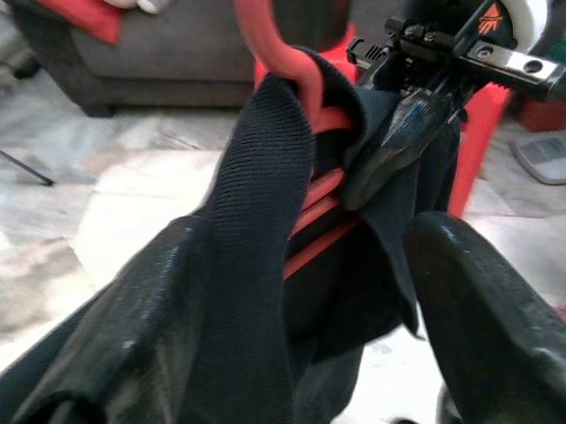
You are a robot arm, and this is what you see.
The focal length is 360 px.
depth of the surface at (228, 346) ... 103 mm.
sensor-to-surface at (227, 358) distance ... 103 mm.
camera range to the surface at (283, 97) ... 100 mm.
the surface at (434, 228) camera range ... 85 mm.
